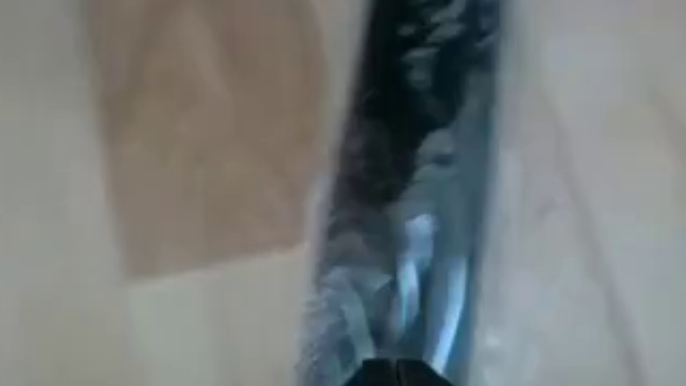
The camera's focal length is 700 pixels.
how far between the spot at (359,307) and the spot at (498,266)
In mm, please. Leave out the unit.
27

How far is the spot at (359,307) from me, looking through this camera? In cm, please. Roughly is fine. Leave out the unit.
12

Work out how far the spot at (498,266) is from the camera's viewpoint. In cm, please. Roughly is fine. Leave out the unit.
13

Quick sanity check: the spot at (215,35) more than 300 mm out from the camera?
no

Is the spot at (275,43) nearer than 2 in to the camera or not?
no

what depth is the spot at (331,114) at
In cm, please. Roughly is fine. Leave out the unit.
14

